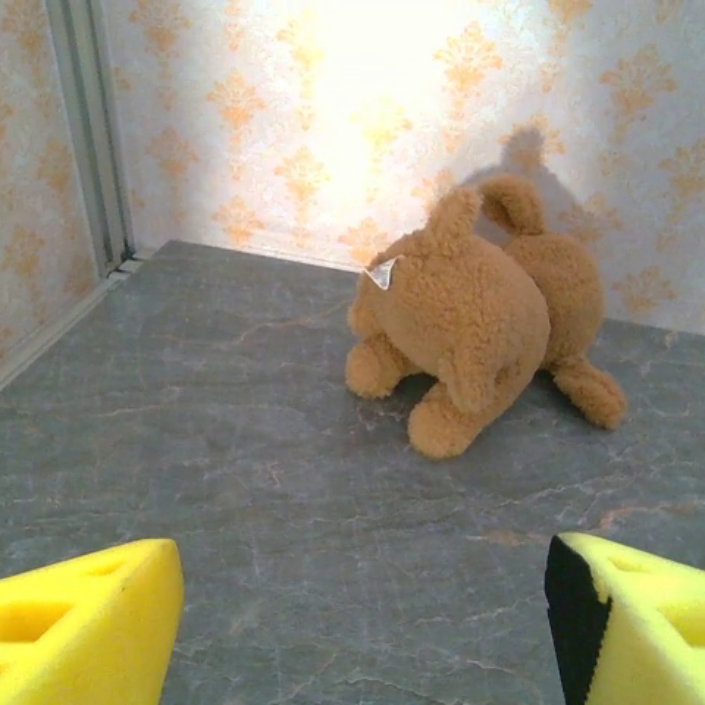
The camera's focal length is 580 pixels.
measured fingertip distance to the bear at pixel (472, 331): 28.1cm.
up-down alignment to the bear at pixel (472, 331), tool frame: 7.2cm down.
